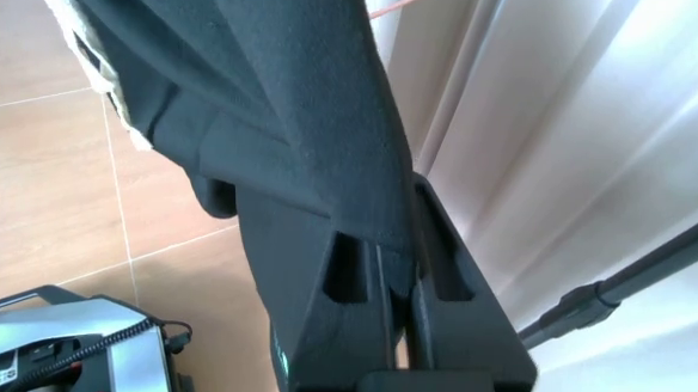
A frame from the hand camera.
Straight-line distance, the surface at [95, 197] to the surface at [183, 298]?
47.2 centimetres
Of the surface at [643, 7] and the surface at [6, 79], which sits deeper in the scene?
the surface at [6, 79]
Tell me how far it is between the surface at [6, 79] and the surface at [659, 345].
212.4 centimetres
